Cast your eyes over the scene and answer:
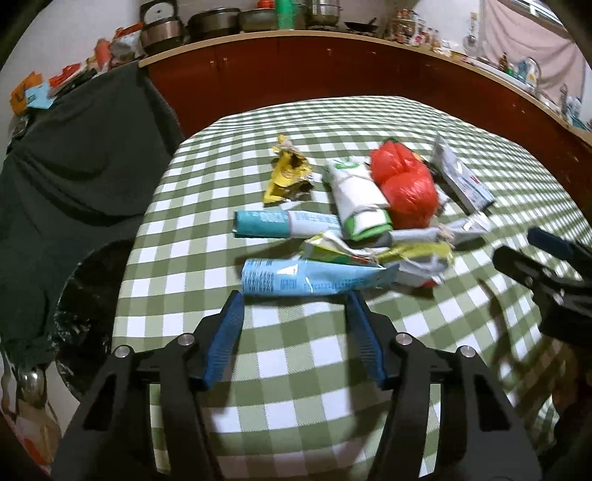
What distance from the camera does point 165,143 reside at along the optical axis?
0.979m

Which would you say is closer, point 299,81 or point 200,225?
point 200,225

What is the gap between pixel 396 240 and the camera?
0.405 ft

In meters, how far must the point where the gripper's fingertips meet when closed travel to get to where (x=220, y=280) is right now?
0.048

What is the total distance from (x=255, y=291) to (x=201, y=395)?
65mm

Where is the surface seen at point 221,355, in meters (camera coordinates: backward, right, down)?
(-0.079, -0.030, 0.046)

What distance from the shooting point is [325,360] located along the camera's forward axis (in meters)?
0.102

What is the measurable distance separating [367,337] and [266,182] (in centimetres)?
15.5

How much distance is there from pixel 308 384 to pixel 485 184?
0.950 feet

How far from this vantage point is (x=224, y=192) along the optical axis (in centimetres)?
18.8

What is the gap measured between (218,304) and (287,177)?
0.107 metres

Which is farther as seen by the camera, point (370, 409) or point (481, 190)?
point (481, 190)

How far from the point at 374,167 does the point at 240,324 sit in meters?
0.144

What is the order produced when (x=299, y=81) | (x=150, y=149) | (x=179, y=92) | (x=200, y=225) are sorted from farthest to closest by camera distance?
(x=299, y=81) > (x=150, y=149) > (x=179, y=92) > (x=200, y=225)

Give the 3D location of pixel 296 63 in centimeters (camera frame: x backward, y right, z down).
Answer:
(-102.7, 0.2, -101.4)

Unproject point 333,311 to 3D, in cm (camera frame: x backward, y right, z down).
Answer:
(-11.9, 2.0, 3.9)

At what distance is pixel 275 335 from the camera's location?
4.43 inches

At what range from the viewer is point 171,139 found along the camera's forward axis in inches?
38.32

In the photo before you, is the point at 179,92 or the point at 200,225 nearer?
the point at 200,225

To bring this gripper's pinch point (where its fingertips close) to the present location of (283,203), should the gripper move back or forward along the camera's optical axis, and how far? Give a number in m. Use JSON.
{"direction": "forward", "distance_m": 0.044}

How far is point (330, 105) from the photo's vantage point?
1.316ft

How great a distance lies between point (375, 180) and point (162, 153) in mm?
1187

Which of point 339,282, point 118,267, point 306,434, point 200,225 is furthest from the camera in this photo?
point 118,267

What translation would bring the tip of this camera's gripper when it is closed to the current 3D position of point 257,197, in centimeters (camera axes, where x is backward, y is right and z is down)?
(-5.2, -3.1, -7.0)

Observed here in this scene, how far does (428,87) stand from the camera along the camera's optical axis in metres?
1.206

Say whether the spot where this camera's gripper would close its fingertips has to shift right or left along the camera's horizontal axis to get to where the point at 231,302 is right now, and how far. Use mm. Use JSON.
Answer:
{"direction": "left", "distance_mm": 31}

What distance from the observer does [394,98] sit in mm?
475
